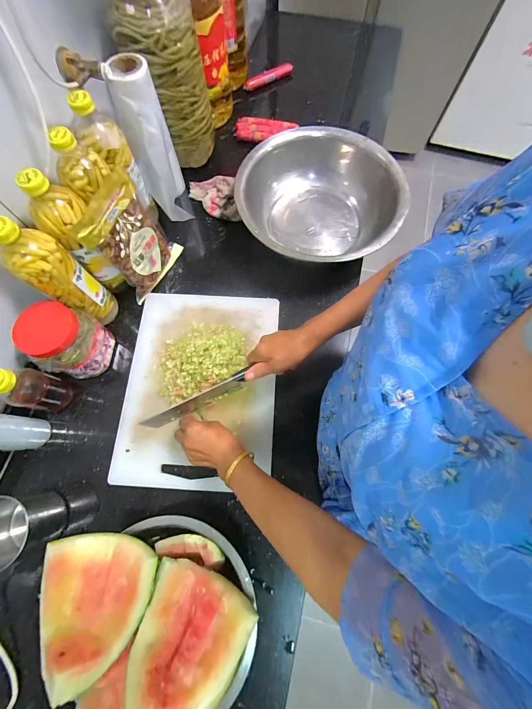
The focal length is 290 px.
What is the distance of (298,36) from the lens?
112.1 cm

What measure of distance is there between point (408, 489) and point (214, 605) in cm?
39.7

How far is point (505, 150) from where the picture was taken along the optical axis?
6.146 feet

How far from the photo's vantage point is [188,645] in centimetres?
38.8

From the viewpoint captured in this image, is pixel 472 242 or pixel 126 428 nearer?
pixel 472 242

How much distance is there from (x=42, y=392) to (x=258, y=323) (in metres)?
0.42

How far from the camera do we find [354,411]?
0.700ft

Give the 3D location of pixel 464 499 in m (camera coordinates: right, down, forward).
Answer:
(0.095, 0.070, 0.139)

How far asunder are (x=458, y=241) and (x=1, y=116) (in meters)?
0.70

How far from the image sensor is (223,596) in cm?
41.0

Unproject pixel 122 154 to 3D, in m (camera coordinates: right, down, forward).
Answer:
(-0.273, -0.380, 0.548)

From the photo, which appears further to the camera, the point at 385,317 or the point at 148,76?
the point at 148,76

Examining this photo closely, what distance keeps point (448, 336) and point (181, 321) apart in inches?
20.72

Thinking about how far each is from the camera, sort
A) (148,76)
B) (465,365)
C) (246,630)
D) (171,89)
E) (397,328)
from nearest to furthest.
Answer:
1. (465,365)
2. (397,328)
3. (246,630)
4. (148,76)
5. (171,89)

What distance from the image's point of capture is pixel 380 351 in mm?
203

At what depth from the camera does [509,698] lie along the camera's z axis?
0.13 meters

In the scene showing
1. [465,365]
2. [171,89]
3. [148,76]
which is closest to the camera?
[465,365]

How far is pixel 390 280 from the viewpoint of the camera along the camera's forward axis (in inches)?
8.90

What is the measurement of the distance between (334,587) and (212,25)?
1.04 metres

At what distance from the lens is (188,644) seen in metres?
0.39

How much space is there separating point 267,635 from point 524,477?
0.54 meters

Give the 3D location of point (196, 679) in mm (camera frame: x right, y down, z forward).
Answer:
(-88, 408, 363)

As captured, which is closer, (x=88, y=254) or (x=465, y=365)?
(x=465, y=365)
